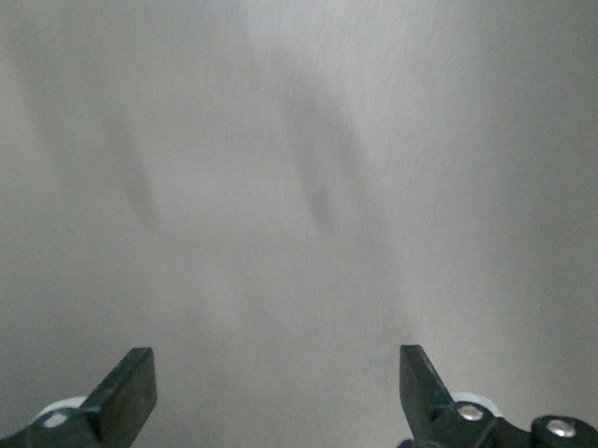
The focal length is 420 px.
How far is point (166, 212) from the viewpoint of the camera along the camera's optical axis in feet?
0.752

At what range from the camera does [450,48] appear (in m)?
0.206

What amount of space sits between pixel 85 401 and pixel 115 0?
191mm

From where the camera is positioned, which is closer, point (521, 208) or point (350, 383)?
point (521, 208)

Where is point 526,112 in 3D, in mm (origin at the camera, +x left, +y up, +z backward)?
(-115, 57, -208)

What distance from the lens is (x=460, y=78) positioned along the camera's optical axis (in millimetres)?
208

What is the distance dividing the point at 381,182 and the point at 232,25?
0.361 ft

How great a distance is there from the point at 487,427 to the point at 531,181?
0.154 m

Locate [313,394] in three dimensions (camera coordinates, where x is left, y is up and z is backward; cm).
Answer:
(-0.8, -9.8, -24.3)

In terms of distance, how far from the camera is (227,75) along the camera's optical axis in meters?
0.214

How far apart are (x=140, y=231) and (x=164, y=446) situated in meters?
0.132

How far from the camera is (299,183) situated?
221 mm

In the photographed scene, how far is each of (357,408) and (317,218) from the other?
113 mm

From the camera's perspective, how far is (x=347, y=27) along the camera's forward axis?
207mm

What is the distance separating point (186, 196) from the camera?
0.227 meters

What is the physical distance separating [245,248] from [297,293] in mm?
38

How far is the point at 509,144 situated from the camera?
0.212 metres

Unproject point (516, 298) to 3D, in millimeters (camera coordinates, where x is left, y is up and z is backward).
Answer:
(-117, -40, -224)

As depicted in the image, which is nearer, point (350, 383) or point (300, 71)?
point (300, 71)

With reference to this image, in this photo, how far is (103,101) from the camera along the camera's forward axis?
0.221m

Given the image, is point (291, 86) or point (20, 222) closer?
point (291, 86)
